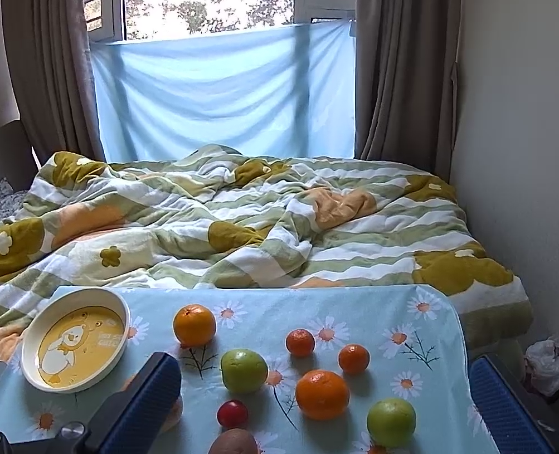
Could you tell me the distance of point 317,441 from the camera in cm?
31.2

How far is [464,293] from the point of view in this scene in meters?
0.593

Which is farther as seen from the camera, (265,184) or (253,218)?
(265,184)

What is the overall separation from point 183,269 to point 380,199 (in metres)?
0.651

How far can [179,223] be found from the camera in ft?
3.291

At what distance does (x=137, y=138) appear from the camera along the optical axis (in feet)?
5.481

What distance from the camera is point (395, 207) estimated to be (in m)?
1.046

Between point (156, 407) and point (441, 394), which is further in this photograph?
point (441, 394)

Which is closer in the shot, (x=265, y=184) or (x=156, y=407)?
(x=156, y=407)

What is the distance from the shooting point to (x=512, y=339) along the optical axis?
1.822 ft

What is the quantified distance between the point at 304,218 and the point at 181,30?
3.904 ft

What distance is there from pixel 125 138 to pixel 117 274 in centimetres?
107.2

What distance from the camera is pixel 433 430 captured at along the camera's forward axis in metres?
0.301

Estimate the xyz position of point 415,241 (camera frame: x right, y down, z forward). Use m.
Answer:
(0.371, 0.036, 0.887)

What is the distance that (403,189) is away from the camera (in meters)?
1.142

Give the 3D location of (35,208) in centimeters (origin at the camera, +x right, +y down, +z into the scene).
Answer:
(-92.2, -9.4, 105.0)

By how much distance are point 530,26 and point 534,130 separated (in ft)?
1.086
